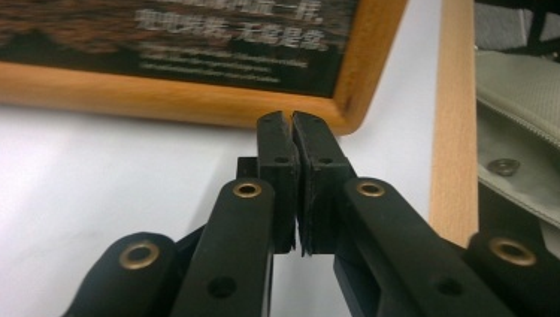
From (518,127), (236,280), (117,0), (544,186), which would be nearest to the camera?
(236,280)

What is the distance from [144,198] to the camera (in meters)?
0.113

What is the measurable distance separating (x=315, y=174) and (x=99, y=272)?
0.046 m

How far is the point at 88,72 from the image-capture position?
0.344ft

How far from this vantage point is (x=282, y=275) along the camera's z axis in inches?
4.27

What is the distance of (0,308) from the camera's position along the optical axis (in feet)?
0.295

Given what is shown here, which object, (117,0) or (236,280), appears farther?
(117,0)

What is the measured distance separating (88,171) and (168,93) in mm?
42

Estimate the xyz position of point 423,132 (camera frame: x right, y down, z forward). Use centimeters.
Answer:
(6.5, -1.2, 15.0)

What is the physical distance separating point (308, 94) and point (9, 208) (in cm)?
10.6

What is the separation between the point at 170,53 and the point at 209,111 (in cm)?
2.2

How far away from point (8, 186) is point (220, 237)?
97 millimetres

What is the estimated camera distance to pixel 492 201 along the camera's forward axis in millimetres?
199

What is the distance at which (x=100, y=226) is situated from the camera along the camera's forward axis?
10.5 centimetres

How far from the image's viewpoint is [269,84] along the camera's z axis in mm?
109

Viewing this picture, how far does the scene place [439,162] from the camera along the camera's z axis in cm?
14.6

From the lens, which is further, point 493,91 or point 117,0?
point 493,91

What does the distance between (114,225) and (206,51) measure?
6.5 centimetres

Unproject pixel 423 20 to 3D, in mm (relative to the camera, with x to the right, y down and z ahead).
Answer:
(84, -81, 192)

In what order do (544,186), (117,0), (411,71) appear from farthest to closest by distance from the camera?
(544,186), (411,71), (117,0)

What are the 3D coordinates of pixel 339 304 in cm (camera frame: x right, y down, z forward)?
(1.9, 4.8, 10.7)

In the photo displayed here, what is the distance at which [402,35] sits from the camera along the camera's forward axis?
18.2cm

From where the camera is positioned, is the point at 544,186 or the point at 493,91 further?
the point at 493,91
